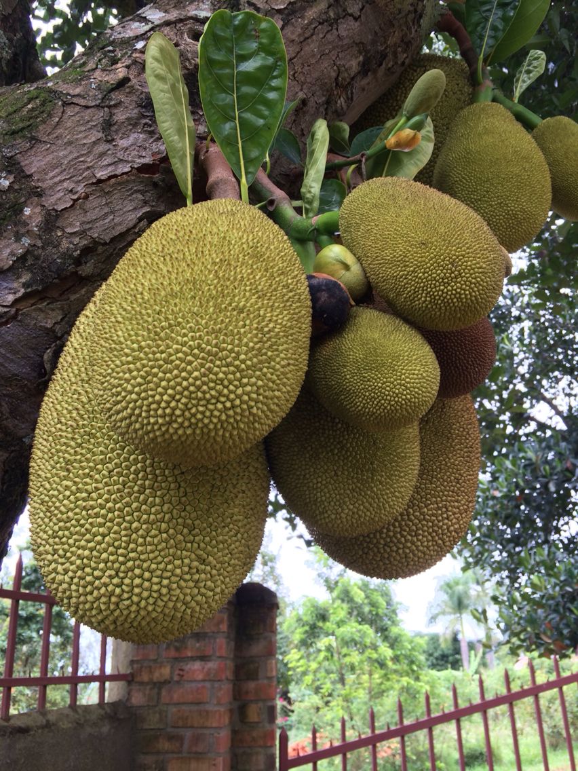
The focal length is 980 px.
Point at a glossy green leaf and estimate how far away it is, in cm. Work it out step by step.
Pixel: (242, 87)
Endpoints: (240, 11), (247, 199)
Size in pixels = sqrt((247 - 240)**2 + (199 - 11)**2) = 188 px
Real size ~ 18.3 cm
Distance = focal length * real size / size in pixels = 980 * 18.3 / 188 = 95.4 cm
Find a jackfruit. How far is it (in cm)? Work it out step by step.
Pixel: (134, 517)
Endpoints: (45, 397), (208, 616)
Size in pixels = sqrt((208 - 45)**2 + (616 - 397)**2) = 273 px
Real size ~ 23.3 cm
Distance = focal length * real size / size in pixels = 980 * 23.3 / 273 = 83.6 cm
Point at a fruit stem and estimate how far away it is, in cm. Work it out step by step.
Pixel: (517, 111)
Endpoints: (492, 92), (538, 125)
Size in pixels = sqrt((538 - 492)**2 + (125 - 92)**2) = 57 px
Real size ~ 7.0 cm
Distance = focal length * real size / size in pixels = 980 * 7.0 / 57 = 120.4 cm
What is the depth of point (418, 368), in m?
0.877
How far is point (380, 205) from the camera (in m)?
0.925
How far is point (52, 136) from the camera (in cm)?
93.4
